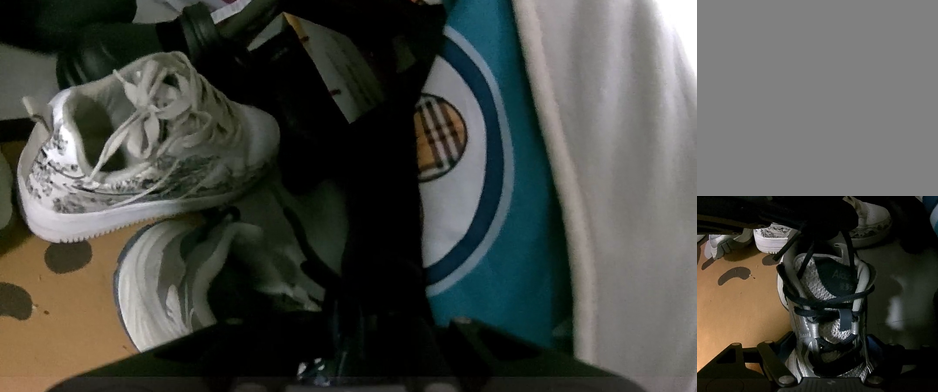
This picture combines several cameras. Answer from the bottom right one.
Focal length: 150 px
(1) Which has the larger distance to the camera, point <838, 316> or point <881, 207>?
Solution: point <881, 207>
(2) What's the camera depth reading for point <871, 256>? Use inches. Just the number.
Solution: 11
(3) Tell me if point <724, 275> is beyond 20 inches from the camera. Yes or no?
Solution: No.
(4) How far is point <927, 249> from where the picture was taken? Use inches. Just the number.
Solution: 12
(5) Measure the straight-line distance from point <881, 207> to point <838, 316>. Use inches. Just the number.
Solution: 11
